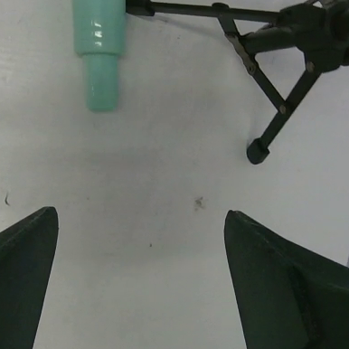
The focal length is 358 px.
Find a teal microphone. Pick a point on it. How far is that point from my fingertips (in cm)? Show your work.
Where the fingertips would meet: pixel (140, 215), depth ≈ 14.9 cm
Teal microphone: pixel (97, 27), depth ≈ 20.7 cm
Ahead = object depth - fingertip depth = 20.7 - 14.9 = 5.8 cm
Right of the fingertips ≈ -2.6 cm
Down from the fingertips ≈ -10.2 cm
Distance = √(ahead² + right² + down²) = √(5.8² + (-2.6)² + (-10.2)²) = 12.0 cm
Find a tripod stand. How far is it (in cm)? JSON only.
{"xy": [285, 41], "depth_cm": 20.4}
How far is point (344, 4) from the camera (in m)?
0.173
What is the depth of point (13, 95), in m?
0.226
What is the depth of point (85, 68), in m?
0.220
